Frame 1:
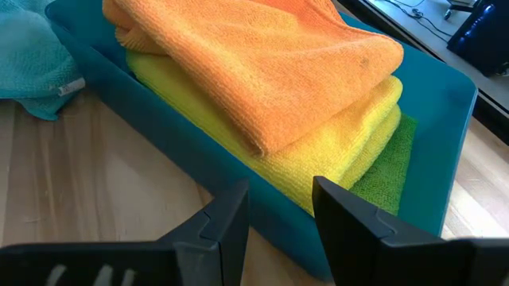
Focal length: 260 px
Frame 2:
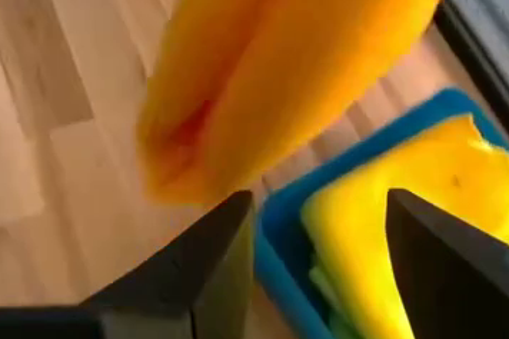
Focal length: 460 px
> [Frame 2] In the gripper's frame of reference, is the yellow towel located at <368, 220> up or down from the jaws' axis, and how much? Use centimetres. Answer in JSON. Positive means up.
{"up_cm": -8.7}
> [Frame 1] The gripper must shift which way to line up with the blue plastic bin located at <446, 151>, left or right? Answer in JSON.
{"answer": "right"}
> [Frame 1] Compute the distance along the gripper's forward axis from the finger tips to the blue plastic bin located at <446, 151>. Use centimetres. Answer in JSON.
{"answer_cm": 5.7}
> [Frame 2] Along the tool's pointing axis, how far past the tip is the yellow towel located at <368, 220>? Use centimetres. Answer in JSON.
{"answer_cm": 13.7}
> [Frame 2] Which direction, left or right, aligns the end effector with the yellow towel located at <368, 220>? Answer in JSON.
{"answer": "right"}
